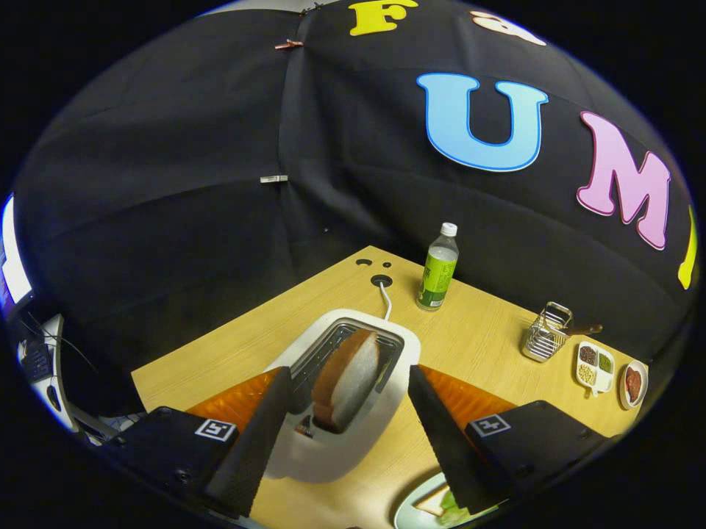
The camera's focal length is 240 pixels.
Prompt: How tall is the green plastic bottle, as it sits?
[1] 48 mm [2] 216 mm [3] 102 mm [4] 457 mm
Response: 2

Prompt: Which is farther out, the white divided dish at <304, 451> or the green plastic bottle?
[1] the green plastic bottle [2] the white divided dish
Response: 1

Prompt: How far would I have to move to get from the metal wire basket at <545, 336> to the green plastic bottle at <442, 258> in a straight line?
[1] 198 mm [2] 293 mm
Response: 2

